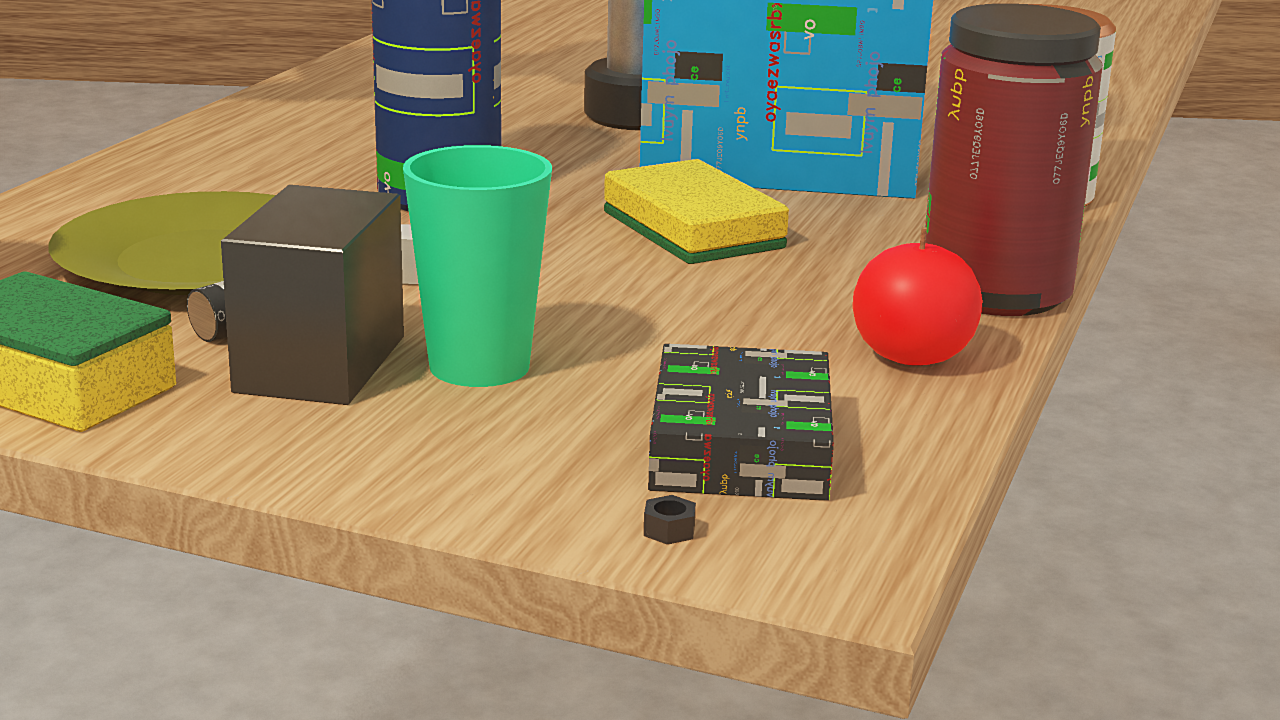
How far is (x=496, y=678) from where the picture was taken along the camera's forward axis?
1953 millimetres

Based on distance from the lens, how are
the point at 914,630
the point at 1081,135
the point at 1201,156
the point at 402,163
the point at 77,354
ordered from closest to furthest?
the point at 914,630, the point at 77,354, the point at 1081,135, the point at 402,163, the point at 1201,156

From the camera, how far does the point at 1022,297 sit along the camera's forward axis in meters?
0.916

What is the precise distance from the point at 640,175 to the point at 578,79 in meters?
0.308

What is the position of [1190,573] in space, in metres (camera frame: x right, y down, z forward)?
(0.661, 0.256, 2.200)

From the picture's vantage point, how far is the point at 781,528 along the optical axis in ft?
2.343

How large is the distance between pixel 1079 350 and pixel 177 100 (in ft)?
6.967

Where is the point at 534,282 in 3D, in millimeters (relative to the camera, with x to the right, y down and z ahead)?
(-47, -35, 823)

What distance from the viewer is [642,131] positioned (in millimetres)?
1102

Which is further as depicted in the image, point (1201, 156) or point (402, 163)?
point (1201, 156)

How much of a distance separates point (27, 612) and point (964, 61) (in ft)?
4.908

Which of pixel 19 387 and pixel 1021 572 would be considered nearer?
pixel 19 387

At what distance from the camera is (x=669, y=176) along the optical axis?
104.5 centimetres

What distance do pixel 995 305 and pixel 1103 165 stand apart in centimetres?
29.5

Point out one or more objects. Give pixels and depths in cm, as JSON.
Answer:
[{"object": "cup", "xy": [478, 257], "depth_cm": 79.8}, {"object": "sponge", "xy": [696, 211], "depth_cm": 98.9}]

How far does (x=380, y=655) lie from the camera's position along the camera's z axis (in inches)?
78.27

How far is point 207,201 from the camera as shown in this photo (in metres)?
1.018

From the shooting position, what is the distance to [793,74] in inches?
42.40
